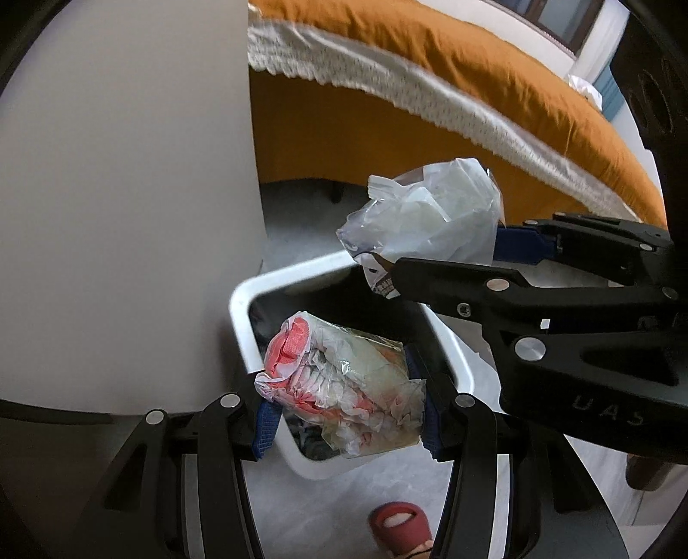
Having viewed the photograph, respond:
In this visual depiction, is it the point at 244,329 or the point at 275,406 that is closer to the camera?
the point at 275,406

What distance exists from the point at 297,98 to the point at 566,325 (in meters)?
0.434

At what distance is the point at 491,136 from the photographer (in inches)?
13.12

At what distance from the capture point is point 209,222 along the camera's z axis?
236 mm

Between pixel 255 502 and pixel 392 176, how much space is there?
0.714 m

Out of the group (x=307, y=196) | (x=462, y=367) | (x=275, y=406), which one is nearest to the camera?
(x=275, y=406)

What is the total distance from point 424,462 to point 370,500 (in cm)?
13.8

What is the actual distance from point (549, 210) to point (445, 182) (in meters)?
0.575

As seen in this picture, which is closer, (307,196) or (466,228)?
(466,228)

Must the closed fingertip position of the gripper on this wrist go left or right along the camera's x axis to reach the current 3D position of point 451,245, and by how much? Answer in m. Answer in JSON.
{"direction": "right", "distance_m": 0.045}

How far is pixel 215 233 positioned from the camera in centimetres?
25.5

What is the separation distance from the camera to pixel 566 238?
90mm

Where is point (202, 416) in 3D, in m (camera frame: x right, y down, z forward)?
(-0.043, 0.039, 0.067)

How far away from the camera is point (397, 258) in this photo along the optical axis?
4.26 inches

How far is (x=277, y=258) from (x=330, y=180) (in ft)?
0.941

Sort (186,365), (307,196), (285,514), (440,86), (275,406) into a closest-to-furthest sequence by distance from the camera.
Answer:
(275,406) < (186,365) < (440,86) < (285,514) < (307,196)

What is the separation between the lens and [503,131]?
319mm

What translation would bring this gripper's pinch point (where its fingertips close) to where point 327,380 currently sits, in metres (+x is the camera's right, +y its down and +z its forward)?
(-0.005, -0.005, -0.047)

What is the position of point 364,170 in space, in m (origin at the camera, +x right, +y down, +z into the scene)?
(0.043, -0.236, 0.494)

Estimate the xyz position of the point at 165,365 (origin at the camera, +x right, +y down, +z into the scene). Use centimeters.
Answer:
(-15.1, 6.5, 18.2)

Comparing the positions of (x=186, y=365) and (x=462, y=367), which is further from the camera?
(x=462, y=367)

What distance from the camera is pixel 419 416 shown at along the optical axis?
0.082 meters

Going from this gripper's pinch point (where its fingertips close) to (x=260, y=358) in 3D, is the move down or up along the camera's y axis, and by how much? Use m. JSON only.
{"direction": "down", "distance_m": 0.030}

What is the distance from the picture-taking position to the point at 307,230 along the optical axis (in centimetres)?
63.7

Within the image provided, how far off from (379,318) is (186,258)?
10.88 inches

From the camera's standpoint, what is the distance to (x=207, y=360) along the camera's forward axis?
28.6 cm

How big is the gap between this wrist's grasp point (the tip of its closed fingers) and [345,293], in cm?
23.8
